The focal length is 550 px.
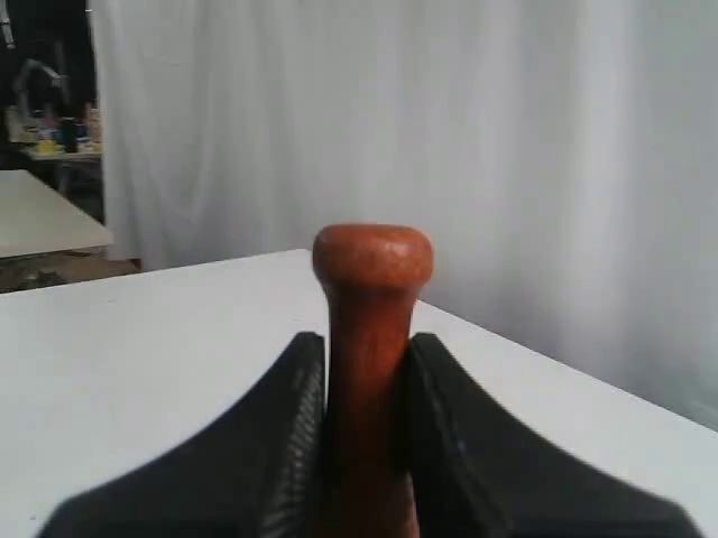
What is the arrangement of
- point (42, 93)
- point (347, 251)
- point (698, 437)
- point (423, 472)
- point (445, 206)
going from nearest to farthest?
point (423, 472), point (347, 251), point (698, 437), point (445, 206), point (42, 93)

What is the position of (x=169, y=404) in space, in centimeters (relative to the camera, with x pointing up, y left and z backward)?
(-16.4, 19.6, -58.1)

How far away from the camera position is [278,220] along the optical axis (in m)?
1.24

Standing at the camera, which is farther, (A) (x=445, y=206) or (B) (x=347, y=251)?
(A) (x=445, y=206)

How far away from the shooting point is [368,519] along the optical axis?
0.10 m

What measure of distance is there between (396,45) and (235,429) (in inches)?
35.67

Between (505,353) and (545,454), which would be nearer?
(545,454)

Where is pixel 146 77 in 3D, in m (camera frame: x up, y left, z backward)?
(0.507, 0.632, -1.667)

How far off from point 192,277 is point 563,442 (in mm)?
683

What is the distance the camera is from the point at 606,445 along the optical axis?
53.7cm

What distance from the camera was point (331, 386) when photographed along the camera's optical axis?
0.09m

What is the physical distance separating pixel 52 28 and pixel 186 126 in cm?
323.0

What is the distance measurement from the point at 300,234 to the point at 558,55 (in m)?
0.66

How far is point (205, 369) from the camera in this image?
0.66 metres

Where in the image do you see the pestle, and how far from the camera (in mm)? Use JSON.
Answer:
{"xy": [371, 336], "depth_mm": 107}

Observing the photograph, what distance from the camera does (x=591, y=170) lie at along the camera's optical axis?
2.292ft

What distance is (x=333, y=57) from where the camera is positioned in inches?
40.37

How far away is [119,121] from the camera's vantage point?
190.4 centimetres
